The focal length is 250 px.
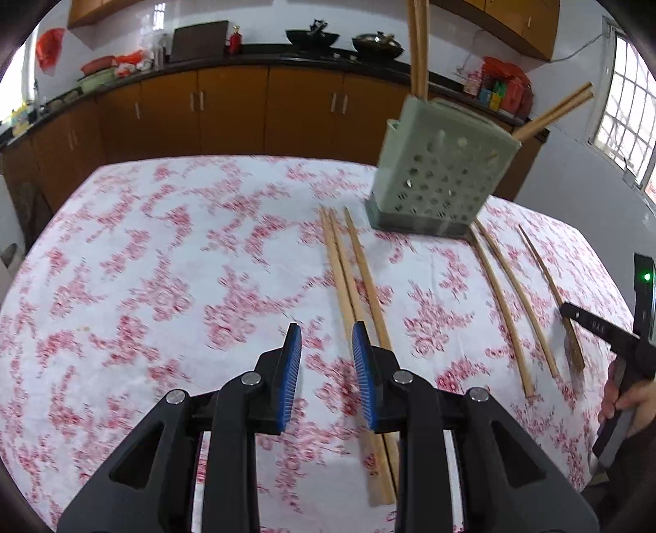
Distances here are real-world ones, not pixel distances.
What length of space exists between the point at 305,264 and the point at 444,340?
0.433 feet

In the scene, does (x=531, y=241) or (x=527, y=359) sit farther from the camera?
(x=531, y=241)

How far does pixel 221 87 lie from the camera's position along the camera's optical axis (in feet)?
3.188

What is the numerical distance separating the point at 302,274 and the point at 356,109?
1271 mm

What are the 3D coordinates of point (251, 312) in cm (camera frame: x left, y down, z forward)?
(5.5, 3.3, 17.5)

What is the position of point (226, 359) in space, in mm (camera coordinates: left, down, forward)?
(65, 61, 148)

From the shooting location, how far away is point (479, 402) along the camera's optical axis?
62mm

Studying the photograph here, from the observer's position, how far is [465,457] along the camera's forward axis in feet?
0.165

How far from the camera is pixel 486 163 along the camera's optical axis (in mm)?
200

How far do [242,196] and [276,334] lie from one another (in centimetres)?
16.9

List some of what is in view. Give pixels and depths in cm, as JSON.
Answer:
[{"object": "table", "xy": [164, 246], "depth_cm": 20.1}, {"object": "pale green perforated utensil holder", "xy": [441, 172], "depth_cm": 21.2}]

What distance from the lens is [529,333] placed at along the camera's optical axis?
0.197m

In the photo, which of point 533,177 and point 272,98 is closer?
point 272,98

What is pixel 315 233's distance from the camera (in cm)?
24.3

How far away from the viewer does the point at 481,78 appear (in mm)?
1270

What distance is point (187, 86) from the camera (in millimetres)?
915

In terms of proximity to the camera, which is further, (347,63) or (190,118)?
(190,118)

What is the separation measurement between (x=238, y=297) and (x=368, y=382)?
13.0cm
